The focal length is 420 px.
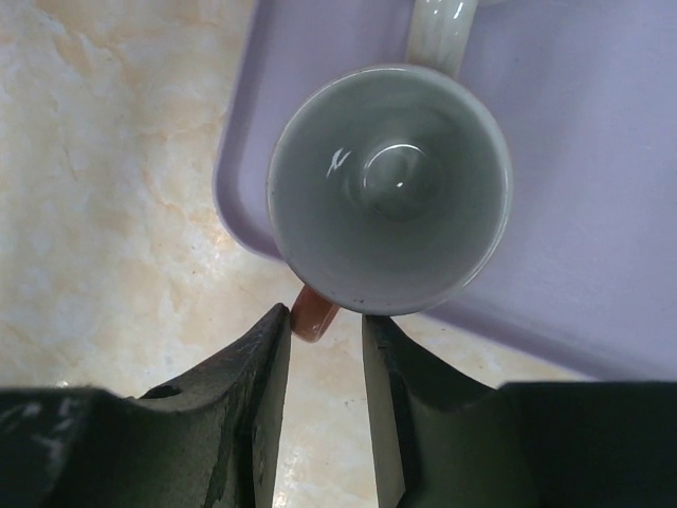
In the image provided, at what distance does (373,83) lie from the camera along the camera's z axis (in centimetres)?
11.1

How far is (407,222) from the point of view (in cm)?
17.5

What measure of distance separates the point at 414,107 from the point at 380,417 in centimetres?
8.7

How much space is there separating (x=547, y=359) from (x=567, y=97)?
11.9 cm

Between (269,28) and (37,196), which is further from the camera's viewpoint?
(37,196)

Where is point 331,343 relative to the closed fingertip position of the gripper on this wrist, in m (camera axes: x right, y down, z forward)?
(0.000, 0.026, 0.076)

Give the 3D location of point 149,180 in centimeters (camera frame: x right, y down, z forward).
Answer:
(-10.4, -4.2, 22.7)

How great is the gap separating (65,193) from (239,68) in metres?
0.131

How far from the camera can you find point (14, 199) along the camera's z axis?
0.815 feet

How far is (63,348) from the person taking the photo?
265mm

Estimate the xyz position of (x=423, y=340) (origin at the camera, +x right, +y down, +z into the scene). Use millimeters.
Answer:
(44, 43, 214)

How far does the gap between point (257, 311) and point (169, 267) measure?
5.7cm

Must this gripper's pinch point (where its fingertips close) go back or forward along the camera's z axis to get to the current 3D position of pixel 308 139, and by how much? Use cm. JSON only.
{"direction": "back", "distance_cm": 2.7}

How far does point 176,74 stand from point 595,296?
0.232 metres

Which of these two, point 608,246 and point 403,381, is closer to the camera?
point 403,381

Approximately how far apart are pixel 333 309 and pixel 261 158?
97 millimetres

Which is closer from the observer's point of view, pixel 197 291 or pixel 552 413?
pixel 552 413

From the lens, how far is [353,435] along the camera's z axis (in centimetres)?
23.5

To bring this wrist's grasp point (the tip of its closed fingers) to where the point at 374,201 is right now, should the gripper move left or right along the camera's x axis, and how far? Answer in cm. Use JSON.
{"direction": "right", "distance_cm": 1.9}

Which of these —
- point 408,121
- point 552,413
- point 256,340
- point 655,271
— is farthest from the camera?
point 655,271

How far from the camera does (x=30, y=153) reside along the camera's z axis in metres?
0.239

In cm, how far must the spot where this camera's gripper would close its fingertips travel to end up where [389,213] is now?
5.5

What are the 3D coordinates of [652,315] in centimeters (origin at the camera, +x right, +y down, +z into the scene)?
(14.3, 2.7, 18.6)

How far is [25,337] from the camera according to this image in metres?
0.269

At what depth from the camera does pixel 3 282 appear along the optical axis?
10.38 inches

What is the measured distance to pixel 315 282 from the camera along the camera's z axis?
12.3 centimetres

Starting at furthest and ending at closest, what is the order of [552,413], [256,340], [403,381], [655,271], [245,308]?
[245,308], [655,271], [256,340], [403,381], [552,413]
